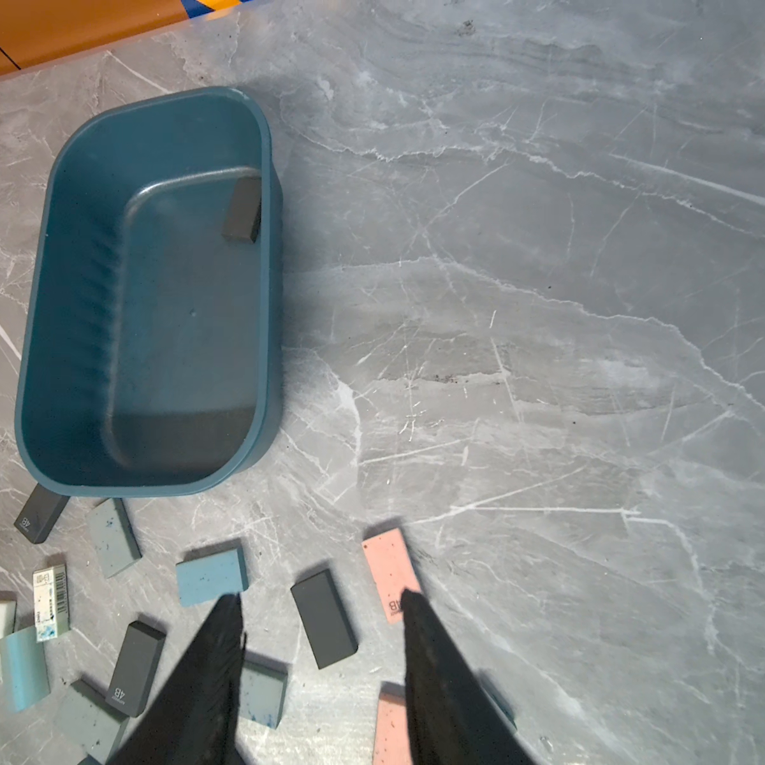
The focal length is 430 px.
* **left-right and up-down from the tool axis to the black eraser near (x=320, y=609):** 0.2 cm to the left and 14.3 cm down
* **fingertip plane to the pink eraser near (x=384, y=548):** 12.2 cm
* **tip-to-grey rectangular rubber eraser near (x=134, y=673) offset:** 12.1 cm to the left, 19.2 cm down and 10.1 cm forward
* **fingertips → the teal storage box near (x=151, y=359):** 26.9 cm
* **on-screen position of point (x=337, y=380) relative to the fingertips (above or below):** above
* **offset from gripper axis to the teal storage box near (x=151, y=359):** 13.1 cm to the left and 4.8 cm down
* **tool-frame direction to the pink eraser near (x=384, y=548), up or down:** down
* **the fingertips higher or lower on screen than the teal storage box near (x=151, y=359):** lower
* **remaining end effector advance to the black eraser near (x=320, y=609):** 10.7 cm
